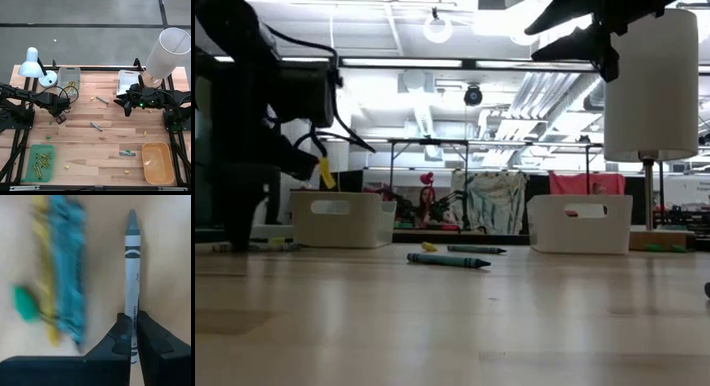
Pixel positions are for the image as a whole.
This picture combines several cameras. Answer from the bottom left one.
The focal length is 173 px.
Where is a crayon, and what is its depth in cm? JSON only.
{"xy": [132, 264], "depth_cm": 9.0}
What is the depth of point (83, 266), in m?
0.097
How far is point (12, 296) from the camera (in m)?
0.105
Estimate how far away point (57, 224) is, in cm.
8.6
